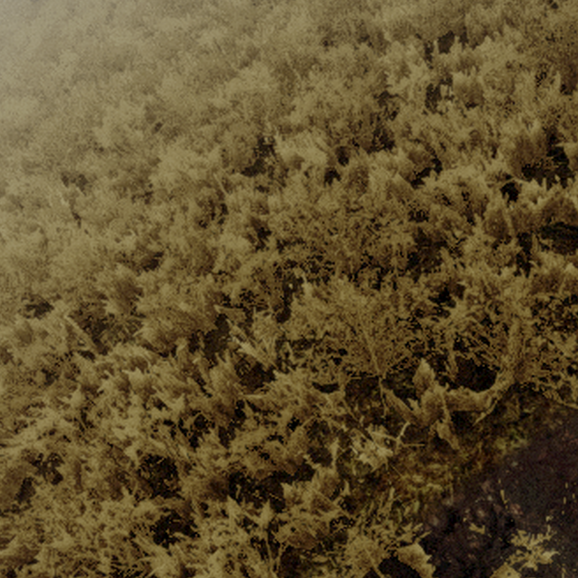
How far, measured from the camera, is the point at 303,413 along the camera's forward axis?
3530 millimetres

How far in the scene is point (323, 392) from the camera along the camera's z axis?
12.2ft

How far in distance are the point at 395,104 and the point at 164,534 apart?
3988 mm

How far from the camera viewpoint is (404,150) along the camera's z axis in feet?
15.0

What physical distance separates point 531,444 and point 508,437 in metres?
0.11

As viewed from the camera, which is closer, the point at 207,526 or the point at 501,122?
the point at 207,526

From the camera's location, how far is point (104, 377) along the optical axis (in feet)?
14.4

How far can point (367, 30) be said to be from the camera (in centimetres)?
603

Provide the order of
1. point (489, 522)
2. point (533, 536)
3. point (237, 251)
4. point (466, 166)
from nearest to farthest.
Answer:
1. point (533, 536)
2. point (489, 522)
3. point (466, 166)
4. point (237, 251)

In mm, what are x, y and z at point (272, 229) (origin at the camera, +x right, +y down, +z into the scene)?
(-145, -483, 4407)

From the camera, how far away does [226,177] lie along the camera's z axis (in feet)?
16.9

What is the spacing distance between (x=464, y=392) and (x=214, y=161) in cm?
302

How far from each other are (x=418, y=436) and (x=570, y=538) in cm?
80

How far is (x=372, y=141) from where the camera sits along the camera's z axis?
5099 mm

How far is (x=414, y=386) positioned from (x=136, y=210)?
3.22 metres

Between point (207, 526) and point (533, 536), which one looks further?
point (207, 526)

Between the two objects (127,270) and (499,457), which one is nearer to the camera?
(499,457)

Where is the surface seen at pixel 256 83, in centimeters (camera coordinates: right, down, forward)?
(-34, -208, 543)

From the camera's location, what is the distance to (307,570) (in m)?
3.13

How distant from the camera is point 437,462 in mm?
3236

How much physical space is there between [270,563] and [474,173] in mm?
2628

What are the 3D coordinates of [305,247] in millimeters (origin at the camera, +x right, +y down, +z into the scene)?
(109, -329, 4210)

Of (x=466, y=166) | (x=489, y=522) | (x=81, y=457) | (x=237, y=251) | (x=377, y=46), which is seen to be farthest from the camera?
(x=377, y=46)
